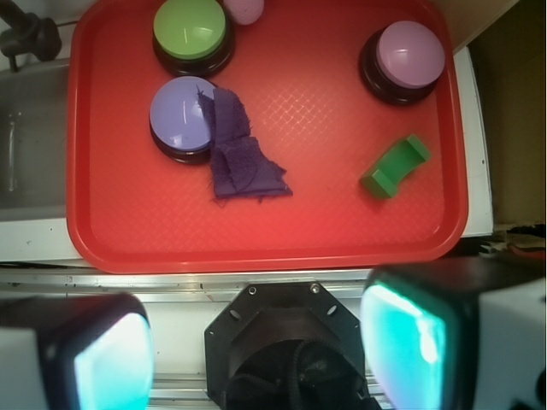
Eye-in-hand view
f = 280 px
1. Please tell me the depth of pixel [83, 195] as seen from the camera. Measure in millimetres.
279 mm or so.
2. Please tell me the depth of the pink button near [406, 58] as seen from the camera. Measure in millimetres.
260 mm or so.
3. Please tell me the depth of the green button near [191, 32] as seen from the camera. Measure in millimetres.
259 mm or so.
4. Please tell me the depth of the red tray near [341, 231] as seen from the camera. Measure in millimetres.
288 mm or so.
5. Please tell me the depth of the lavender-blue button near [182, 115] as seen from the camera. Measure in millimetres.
253 mm or so.
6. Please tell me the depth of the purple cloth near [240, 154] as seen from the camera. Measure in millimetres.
259 mm or so.
